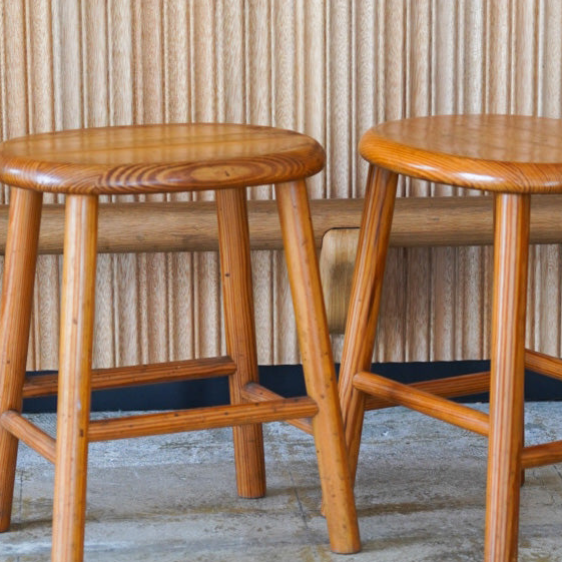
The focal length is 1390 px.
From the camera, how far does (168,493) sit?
8.10ft

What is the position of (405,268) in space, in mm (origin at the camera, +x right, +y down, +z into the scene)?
(261, -25, 2922)

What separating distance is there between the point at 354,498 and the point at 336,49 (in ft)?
3.14

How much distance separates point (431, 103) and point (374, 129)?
0.64 meters

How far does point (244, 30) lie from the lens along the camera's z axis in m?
2.80

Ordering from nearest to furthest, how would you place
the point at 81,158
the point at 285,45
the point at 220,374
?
the point at 81,158 → the point at 220,374 → the point at 285,45

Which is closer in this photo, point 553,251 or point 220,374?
point 220,374

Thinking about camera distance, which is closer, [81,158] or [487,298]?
[81,158]

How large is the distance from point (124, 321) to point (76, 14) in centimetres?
63

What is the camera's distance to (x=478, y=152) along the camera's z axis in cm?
202

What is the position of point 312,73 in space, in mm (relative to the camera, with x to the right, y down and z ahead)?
(63, -417, 2819)

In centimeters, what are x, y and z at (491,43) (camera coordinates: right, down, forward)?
(43, -48, 283)

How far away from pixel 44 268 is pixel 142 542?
0.82 metres

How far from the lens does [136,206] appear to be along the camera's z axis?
274 centimetres

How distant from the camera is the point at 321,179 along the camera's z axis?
2.87 metres

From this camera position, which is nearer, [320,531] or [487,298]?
[320,531]

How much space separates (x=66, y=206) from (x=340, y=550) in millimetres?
696

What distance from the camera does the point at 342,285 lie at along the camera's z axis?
279 centimetres

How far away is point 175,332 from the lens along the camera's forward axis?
2.92m

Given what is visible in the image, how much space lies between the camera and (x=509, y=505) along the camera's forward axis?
2.02m

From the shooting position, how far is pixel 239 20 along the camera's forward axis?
2.79 m

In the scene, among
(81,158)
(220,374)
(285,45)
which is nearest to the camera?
(81,158)

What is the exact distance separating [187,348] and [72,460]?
36.9 inches
